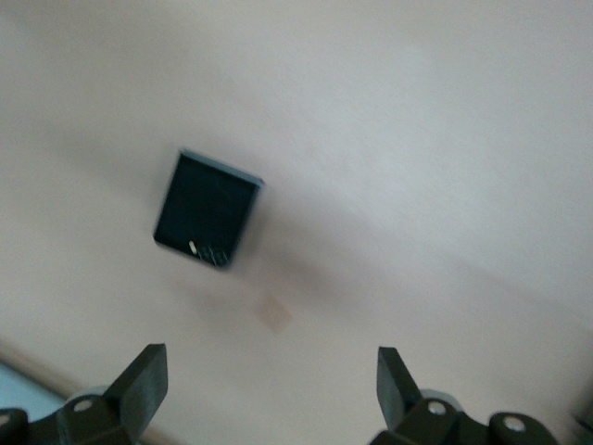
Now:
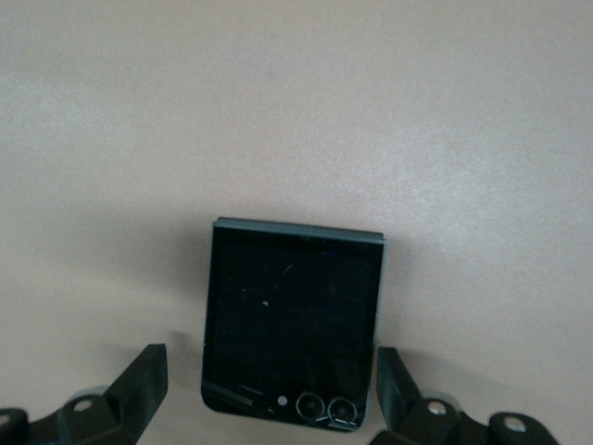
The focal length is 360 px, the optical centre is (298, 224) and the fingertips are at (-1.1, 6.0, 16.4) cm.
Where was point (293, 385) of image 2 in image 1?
[199, 238]
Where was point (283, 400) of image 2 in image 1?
[191, 244]
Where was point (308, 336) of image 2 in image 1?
[212, 217]
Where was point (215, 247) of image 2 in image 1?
[179, 164]
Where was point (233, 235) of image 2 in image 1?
[190, 161]
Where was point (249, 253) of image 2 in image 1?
[195, 170]
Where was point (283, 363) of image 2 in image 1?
[197, 227]
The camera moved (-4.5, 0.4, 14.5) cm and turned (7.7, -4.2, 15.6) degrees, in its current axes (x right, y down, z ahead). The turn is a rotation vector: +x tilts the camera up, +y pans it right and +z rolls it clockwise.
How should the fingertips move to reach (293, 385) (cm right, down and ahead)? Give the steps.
Match in image 1: (199, 238)
Lens distortion: small
Without the rotation = (199, 238) rotated by (-7.7, 4.2, -15.6) degrees = (239, 309)
Disparity in y = 309 - 385 = -76 px
Pixels from centre = 309 - 224 = 85 px
Depth = (focal length * move down - pixels from centre * move ahead) / disparity = (360 * 0.4 - 85 * 14.5) / (-76) = (144 - 1232.5) / (-76) = -1088.5 / (-76) = 14.3 cm
Right of the camera = (x - centre x) * depth / focal length = (293 - 298) * 14.3 / 360 = -0.2 cm
Down from the camera = (y - centre y) * depth / focal length = (385 - 224) * 14.3 / 360 = 6.4 cm
From the fingertips = (right, down, depth) - fingertips = (-0.2, 6.4, 14.3) - (-1.1, 6.0, 16.4) = (0.9, 0.4, -2.1) cm
Between the fingers? yes
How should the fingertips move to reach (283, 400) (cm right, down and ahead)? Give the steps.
Match in image 1: (191, 244)
Lens distortion: small
Without the rotation = (191, 244) rotated by (-7.7, 4.2, -15.6) degrees = (233, 317)
Disparity in y = 317 - 400 = -83 px
Pixels from centre = 317 - 224 = 93 px
Depth = (focal length * move down - pixels from centre * move ahead) / disparity = (360 * 0.4 - 93 * 14.5) / (-83) = (144 - 1348.5) / (-83) = -1204.5 / (-83) = 14.5 cm
Right of the camera = (x - centre x) * depth / focal length = (283 - 298) * 14.5 / 360 = -0.6 cm
Down from the camera = (y - centre y) * depth / focal length = (400 - 224) * 14.5 / 360 = 7.1 cm
From the fingertips = (right, down, depth) - fingertips = (-0.6, 7.1, 14.5) - (-1.1, 6.0, 16.4) = (0.5, 1.1, -1.9) cm
Between the fingers? maybe
